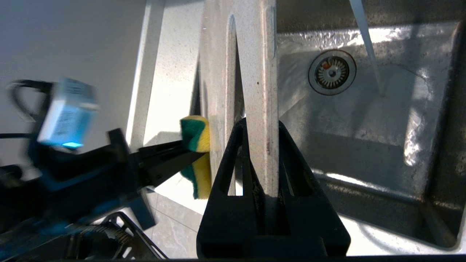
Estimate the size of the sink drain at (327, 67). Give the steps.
Real size ≈ 11.3 cm
Edges: (316, 57), (347, 87)
Size in the image = √((347 − 316)² + (87 − 57)²) = 43 px
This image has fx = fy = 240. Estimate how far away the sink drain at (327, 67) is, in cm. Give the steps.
Depth = focal length × real size ÷ size in the image = 240 × 11.3 ÷ 43 = 63.1 cm
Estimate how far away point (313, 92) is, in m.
0.612
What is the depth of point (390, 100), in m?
0.519
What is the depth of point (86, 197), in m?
0.246
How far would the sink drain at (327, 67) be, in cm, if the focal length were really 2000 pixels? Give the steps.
Depth = focal length × real size ÷ size in the image = 2000 × 11.3 ÷ 43 = 525.6 cm
